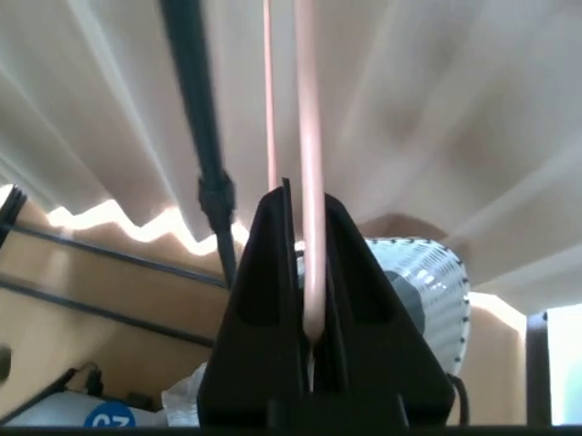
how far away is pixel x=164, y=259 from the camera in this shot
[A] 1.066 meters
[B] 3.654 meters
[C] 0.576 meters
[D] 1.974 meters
[A] 1.066 meters
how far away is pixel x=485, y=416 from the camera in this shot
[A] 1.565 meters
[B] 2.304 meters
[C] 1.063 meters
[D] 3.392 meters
[C] 1.063 meters
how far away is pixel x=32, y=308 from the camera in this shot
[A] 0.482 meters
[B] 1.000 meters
[B] 1.000 meters
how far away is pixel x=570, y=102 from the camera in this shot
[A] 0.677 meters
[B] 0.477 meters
[B] 0.477 meters
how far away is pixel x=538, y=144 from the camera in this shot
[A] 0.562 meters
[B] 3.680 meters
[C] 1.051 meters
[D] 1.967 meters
[A] 0.562 meters
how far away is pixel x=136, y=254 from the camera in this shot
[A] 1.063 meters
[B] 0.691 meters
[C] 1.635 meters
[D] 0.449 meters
[A] 1.063 meters
